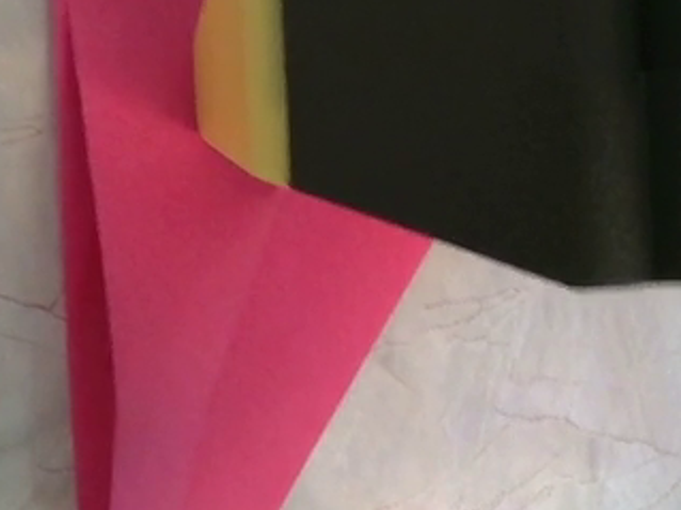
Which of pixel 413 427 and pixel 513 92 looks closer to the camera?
pixel 513 92

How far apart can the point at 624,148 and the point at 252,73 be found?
39mm

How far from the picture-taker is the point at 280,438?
140 millimetres

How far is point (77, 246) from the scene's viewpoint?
11.7cm

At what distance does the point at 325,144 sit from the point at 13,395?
0.189ft

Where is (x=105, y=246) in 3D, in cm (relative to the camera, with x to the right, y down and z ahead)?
(-3.4, -0.1, 12.0)

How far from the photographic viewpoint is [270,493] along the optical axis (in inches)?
5.46

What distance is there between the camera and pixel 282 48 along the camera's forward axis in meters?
0.089

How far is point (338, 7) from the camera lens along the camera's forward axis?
84mm

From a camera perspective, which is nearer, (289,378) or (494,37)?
(494,37)

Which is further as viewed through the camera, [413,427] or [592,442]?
[592,442]

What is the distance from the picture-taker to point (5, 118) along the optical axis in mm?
111

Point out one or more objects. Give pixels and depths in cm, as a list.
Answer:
- paper [203, 342]: 13.1 cm

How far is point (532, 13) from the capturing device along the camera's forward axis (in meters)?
0.074

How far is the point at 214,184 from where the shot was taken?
0.132m

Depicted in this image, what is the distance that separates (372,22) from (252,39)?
0.015m

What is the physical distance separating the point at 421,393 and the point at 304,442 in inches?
1.23

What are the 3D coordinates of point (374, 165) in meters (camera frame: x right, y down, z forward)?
(0.003, -0.009, 0.083)
